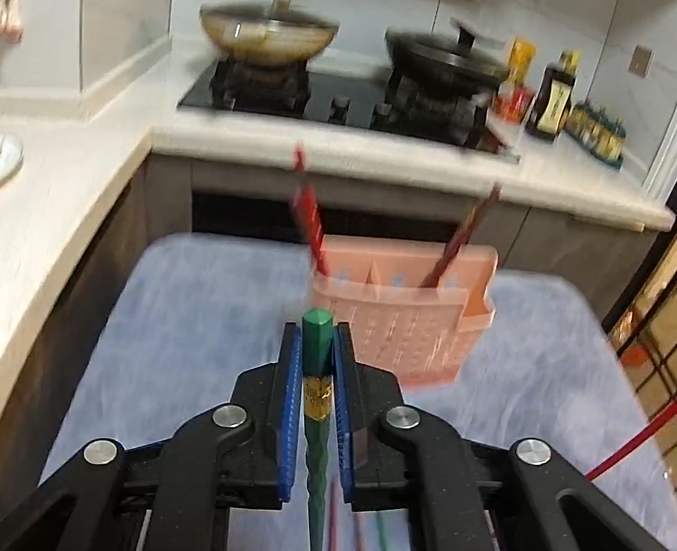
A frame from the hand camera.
Prompt: Point to the basket.
Response: (402,321)

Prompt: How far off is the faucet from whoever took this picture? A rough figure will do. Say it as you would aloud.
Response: not in the image

